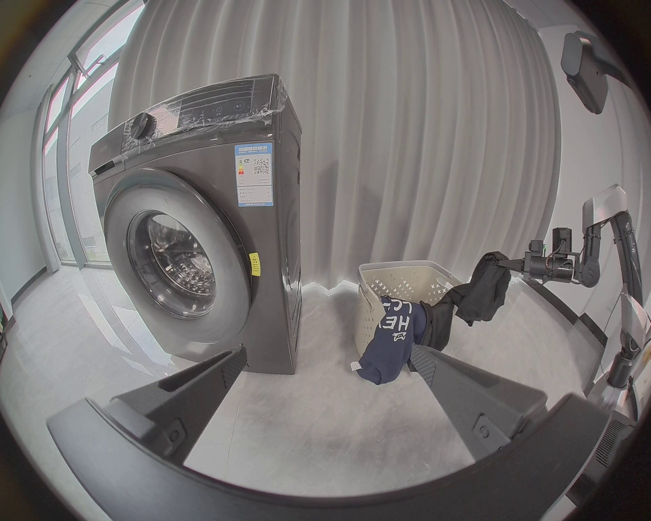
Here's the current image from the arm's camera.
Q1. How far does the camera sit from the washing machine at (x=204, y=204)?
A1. 26.4 cm

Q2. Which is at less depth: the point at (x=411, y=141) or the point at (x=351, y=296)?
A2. the point at (x=411, y=141)

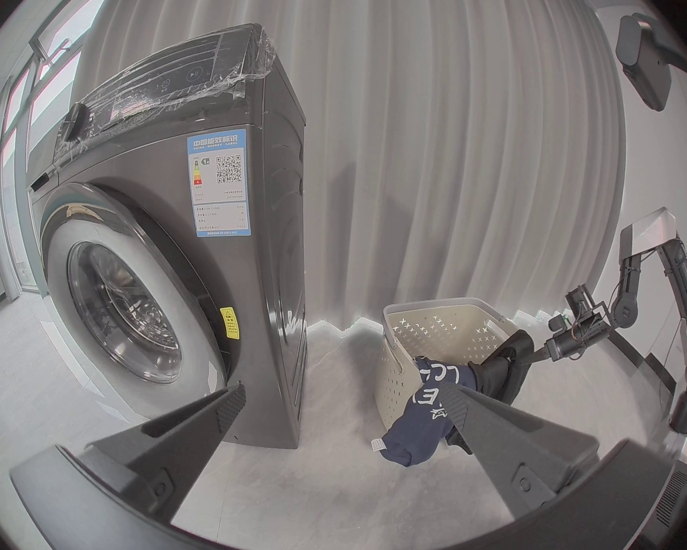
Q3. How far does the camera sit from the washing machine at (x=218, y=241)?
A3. 21.0 cm

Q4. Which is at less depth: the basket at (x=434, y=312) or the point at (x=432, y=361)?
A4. the point at (x=432, y=361)

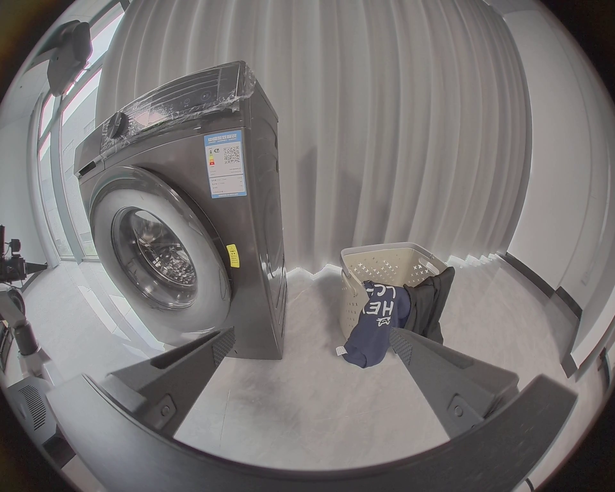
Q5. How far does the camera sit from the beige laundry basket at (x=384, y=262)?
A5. 68.5 cm

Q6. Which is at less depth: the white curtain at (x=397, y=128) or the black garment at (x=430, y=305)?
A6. the black garment

